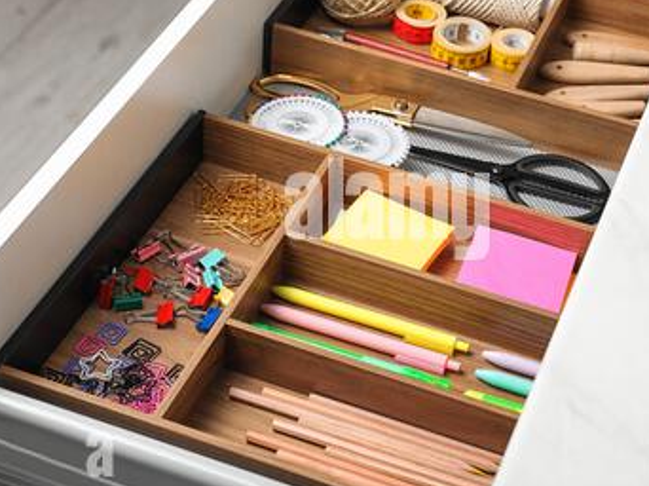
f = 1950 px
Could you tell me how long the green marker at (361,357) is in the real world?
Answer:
0.14 metres
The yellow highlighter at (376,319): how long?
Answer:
0.14 metres
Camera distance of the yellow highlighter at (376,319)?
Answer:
1.31 metres
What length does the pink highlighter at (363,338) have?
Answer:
0.14 metres
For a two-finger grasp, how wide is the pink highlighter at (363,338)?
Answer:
0.01 metres
